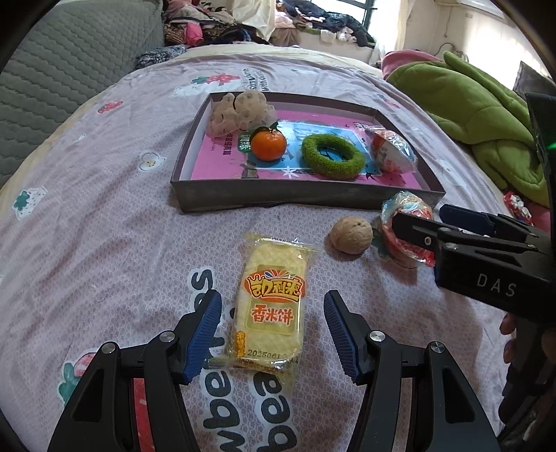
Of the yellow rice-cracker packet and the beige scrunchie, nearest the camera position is the yellow rice-cracker packet.
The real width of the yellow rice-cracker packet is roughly 0.04 metres.
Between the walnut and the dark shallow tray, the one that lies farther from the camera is the dark shallow tray.
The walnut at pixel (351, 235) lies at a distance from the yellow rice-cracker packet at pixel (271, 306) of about 0.08 metres.
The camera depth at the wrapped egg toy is 0.21 metres.
